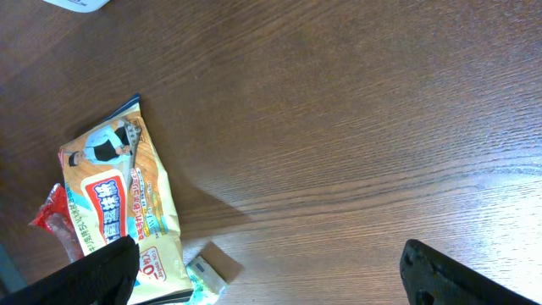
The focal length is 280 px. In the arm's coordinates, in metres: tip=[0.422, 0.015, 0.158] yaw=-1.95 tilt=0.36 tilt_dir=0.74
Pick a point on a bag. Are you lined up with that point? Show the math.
Bag: pixel (121, 206)
Where the gripper would land: (329, 144)
Error right in the image ≈ -0.213 m
Error up in the image ≈ -0.077 m
Image right, in the arm's axes = (cos(yaw), sin(yaw)) = (cos(-1.95), sin(-1.95)) = (-0.370, -0.929)
Image up, in the arm's axes = (-sin(yaw), cos(yaw)) = (0.929, -0.370)
Move = error right × image right + error up × image up = -0.213 × (-0.370, -0.929) + (-0.077) × (0.929, -0.370) = (0.007, 0.226) m
Target = tip + move = (0.422, 0.015) + (0.007, 0.226) = (0.429, 0.241) m
Length of the move = √(0.007² + 0.226²) = 0.226 m
Lined up (within 0.02 m)? 0.226 ≥ 0.02, so no
